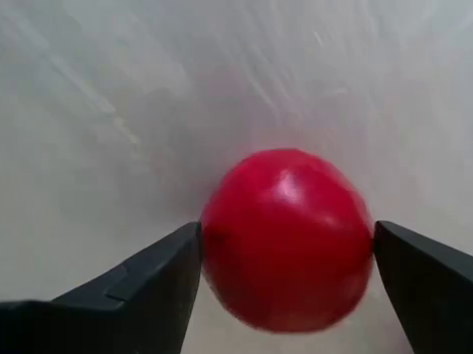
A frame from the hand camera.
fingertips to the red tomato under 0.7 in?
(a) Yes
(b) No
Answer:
(a)
